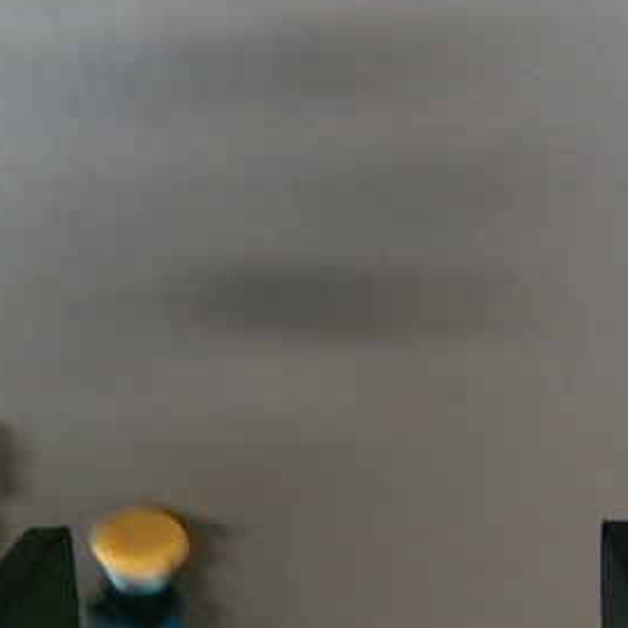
Could you tell me the width of the orange-yellow cap @ column 139, row 543? 4.1 cm
The orange-yellow cap @ column 139, row 543 is how far from the camera? 38.0 cm
